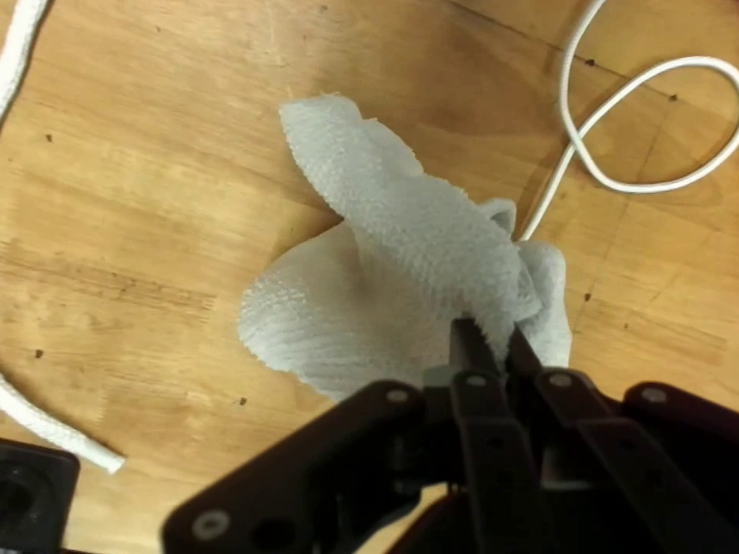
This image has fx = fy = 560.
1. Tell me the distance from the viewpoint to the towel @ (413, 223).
18.1 cm
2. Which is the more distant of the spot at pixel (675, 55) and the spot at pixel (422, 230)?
the spot at pixel (675, 55)
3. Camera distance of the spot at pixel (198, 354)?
40.1 cm
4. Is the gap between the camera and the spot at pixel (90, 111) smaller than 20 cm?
no
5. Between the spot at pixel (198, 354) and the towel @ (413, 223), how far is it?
26.8 cm
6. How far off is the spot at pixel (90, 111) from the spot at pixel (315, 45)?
14.5 cm
